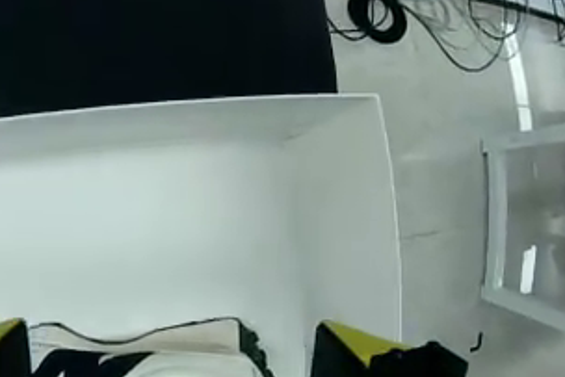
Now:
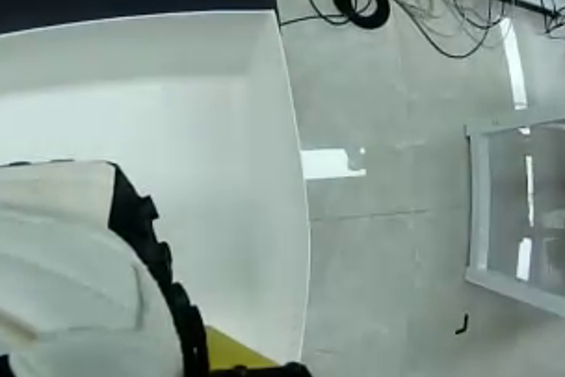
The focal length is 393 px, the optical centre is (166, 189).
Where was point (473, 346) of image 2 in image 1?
[487, 362]
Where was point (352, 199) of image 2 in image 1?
hidden
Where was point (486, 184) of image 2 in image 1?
[502, 202]
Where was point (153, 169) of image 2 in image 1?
[189, 254]
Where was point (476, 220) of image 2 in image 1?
[493, 238]
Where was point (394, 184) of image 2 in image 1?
[412, 206]
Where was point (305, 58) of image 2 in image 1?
hidden
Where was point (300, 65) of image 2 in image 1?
hidden
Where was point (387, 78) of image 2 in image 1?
[404, 95]
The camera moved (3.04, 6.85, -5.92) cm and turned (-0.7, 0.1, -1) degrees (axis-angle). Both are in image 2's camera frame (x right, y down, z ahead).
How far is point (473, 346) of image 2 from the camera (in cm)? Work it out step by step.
In image 1: (487, 362)
Lens distortion: too large to triangulate
Depth by eye ≈ 108.7 cm
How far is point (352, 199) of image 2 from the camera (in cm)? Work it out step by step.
In image 1: hidden, so can't triangulate
Depth by eye ≈ 112.4 cm
